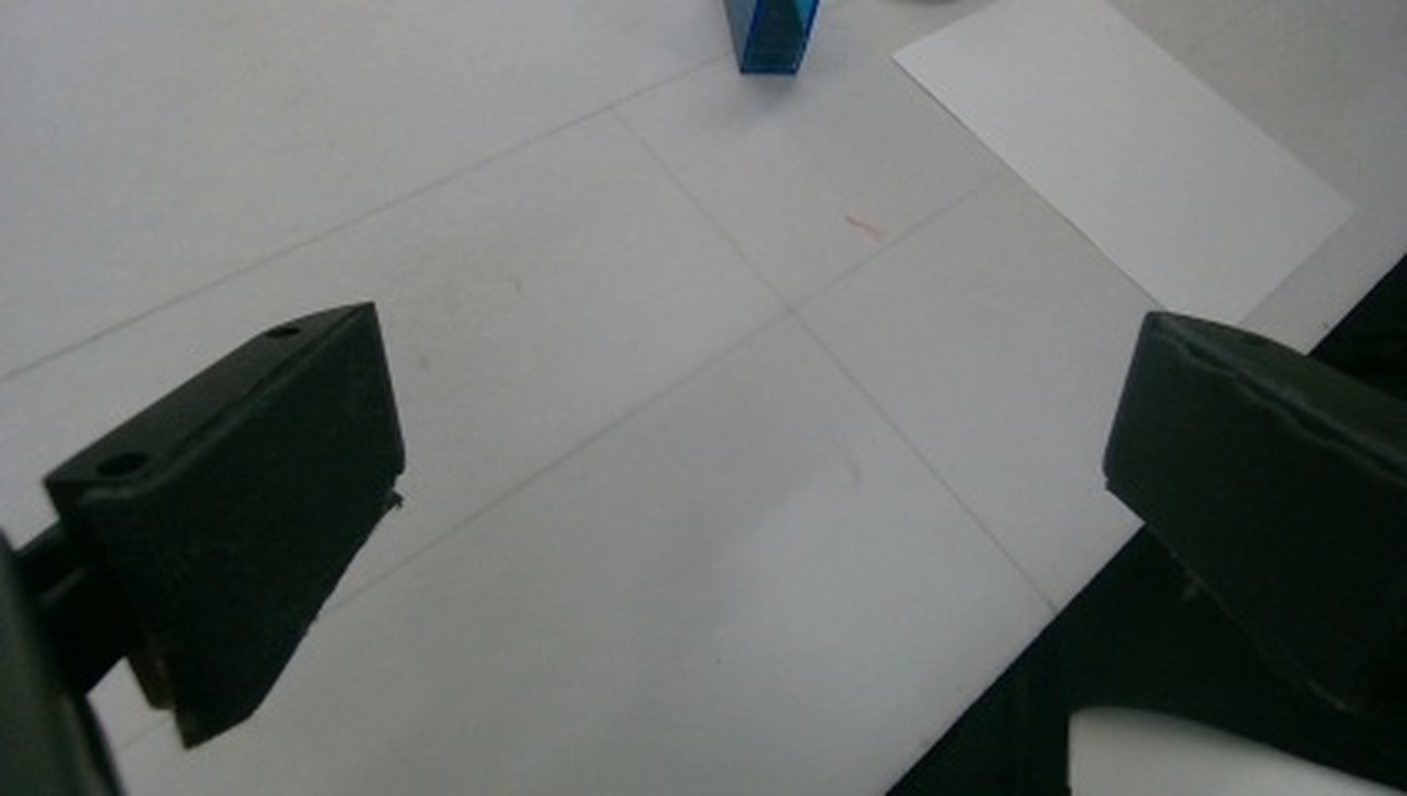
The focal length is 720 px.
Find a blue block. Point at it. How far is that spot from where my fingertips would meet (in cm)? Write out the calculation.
Where the fingertips would meet: pixel (735, 367), depth: about 10.8 cm
Blue block: pixel (771, 34), depth: about 23.8 cm
Forward = object depth - fingertip depth = 23.8 - 10.8 = 13.0 cm
Right of the fingertips: about 1.8 cm
Down from the fingertips: about -11.6 cm
Straight-line distance = sqrt(forward^2 + right^2 + down^2) = sqrt(13.0^2 + 1.8^2 + (-11.6)^2) = 17.5 cm
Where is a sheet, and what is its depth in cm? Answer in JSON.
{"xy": [1119, 140], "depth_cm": 26.1}
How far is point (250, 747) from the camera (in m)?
0.146
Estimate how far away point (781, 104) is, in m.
0.244
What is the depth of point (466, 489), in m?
0.175
